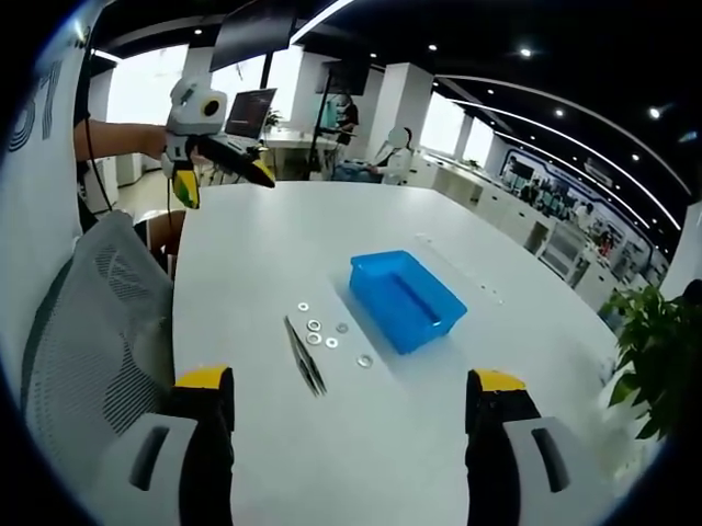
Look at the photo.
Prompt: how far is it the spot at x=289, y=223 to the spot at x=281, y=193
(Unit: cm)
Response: 21.3

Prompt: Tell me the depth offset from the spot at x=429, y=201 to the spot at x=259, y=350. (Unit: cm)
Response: -73.2

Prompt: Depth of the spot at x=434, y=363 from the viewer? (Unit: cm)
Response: 29.5

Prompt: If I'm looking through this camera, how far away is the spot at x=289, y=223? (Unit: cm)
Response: 53.8

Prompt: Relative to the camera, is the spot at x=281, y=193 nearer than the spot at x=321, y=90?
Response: Yes.

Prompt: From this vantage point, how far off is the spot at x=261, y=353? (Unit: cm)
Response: 25.6

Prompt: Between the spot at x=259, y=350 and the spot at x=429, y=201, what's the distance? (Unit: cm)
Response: 95.8

